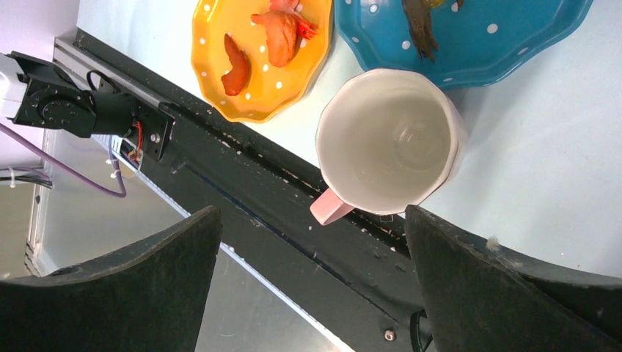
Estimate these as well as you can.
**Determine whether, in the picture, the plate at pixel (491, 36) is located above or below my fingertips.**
In the picture, the plate at pixel (491, 36) is above the fingertips.

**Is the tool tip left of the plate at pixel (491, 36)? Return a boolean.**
True

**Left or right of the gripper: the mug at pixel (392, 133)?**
Right, judging by the image.

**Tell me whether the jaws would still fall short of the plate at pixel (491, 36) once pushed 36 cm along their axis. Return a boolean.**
False

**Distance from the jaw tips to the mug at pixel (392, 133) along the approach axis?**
The mug at pixel (392, 133) is 112 mm ahead.

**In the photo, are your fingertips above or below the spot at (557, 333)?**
In the photo, the fingertips are above the spot at (557, 333).

